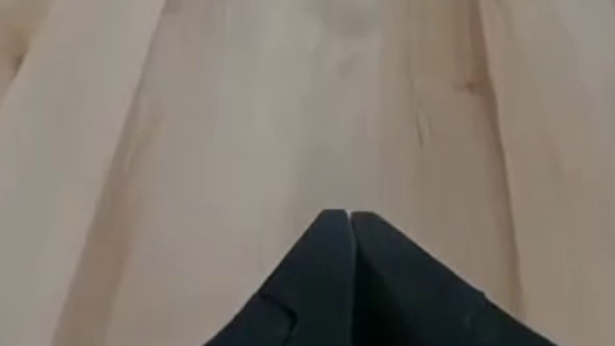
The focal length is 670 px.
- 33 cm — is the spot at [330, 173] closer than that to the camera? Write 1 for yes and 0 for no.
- 1
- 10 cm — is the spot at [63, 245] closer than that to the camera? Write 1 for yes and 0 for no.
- 0
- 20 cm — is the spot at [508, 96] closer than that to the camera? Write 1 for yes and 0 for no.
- 0
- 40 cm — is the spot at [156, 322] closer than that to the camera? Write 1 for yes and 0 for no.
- 1
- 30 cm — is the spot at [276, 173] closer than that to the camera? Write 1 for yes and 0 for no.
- 1
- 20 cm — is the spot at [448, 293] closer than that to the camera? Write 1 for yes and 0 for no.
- 1
